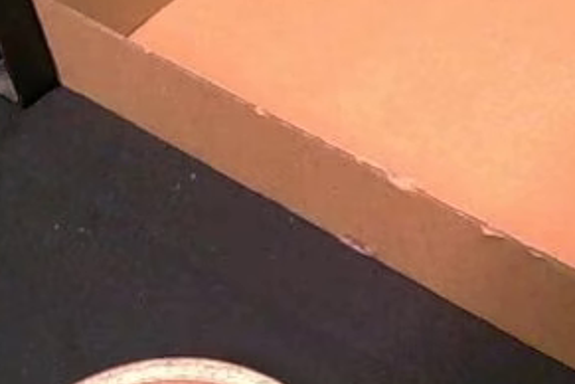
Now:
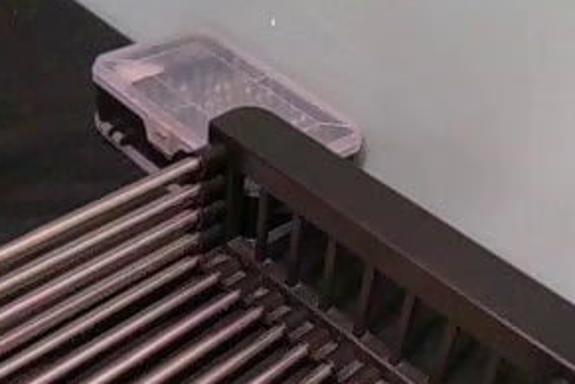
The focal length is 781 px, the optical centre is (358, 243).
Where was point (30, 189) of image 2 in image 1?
out of view
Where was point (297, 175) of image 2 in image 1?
out of view
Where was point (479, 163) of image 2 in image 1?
out of view
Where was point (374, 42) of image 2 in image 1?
out of view
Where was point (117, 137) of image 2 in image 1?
out of view
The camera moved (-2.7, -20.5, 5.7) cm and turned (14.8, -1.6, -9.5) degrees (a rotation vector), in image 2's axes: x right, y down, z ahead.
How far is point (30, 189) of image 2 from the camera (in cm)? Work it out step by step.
In image 1: out of view, so can't triangulate
Depth ≈ 45.7 cm
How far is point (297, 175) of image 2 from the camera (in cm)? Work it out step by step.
In image 1: out of view, so can't triangulate
Depth ≈ 35.4 cm
